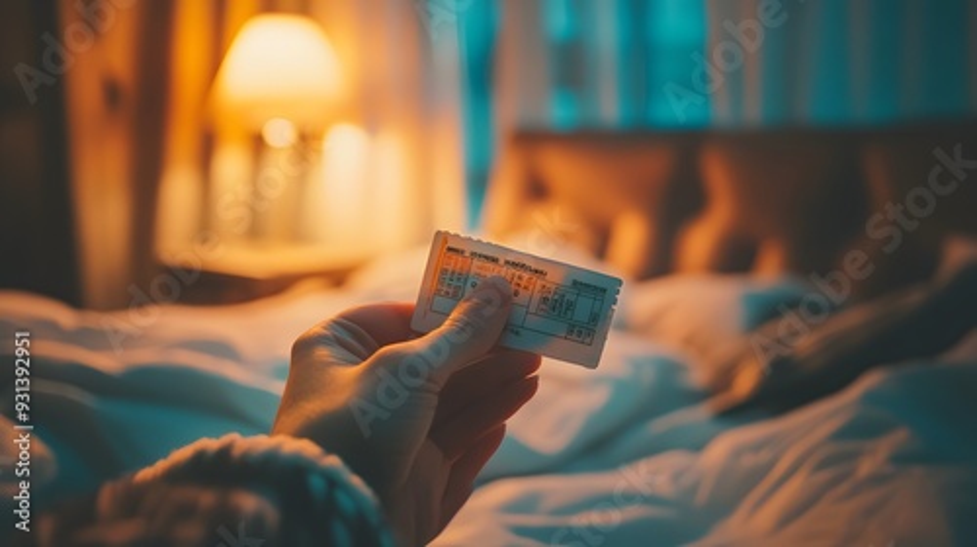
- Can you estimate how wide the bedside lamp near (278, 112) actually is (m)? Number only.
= 0.24
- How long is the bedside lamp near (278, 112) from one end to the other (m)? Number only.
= 0.47
